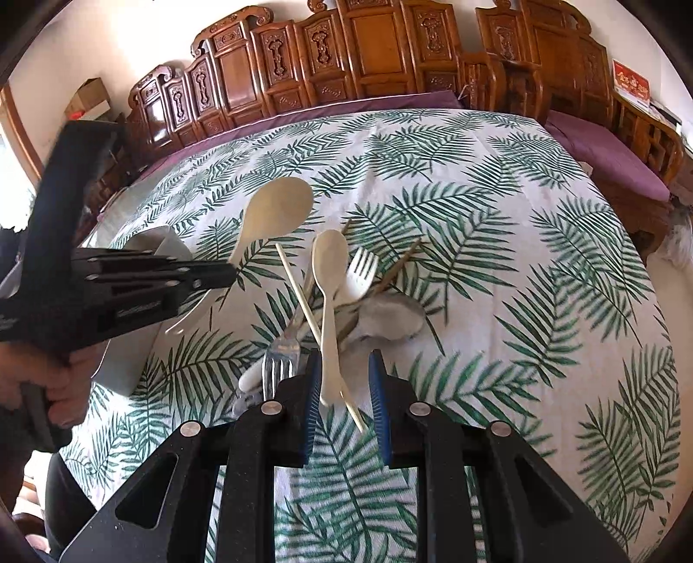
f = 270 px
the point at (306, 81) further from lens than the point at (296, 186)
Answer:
Yes.
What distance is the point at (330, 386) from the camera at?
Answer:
Around 17.3 cm.
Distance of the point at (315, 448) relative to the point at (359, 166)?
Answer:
That's roughly 33.8 cm.
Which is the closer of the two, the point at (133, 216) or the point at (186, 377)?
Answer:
That's the point at (186, 377).
